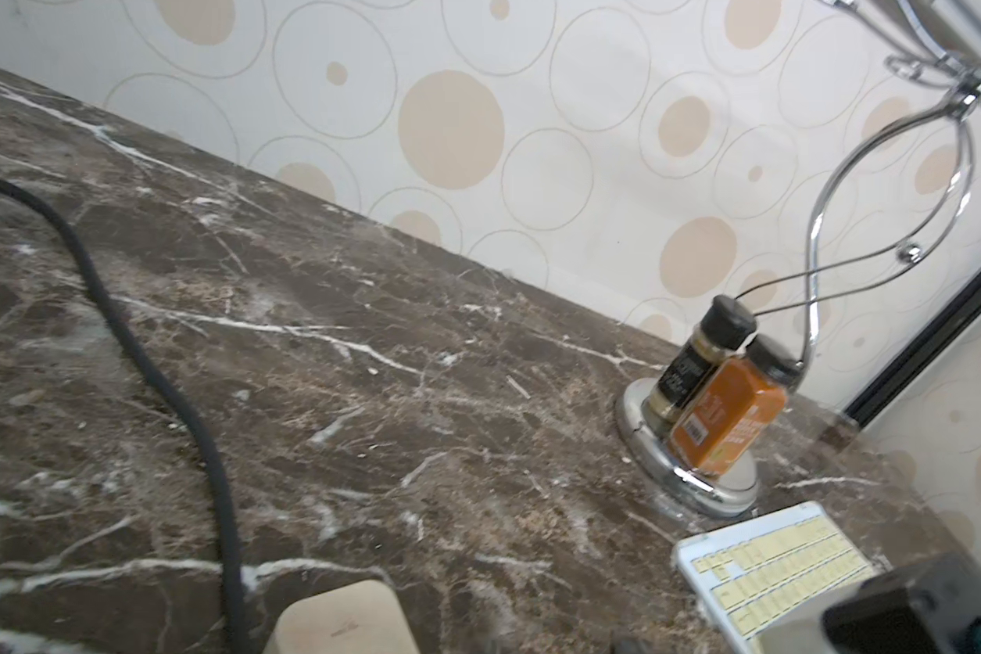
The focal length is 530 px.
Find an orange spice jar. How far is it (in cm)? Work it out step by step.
Position in the image: (743, 398)
Edges: (684, 462), (786, 349)
Span in the image = √((786 − 684)² + (462 − 349)²) = 152 px
True span ≈ 11.1 cm
Distance from the camera = focal length × true span / span in the image = 530 × 11.1 / 152 = 38.7 cm
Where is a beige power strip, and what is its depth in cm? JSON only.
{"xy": [342, 630], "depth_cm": 19.6}
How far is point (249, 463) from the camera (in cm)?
25.8
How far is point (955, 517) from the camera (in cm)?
74.5
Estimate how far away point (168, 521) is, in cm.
22.1
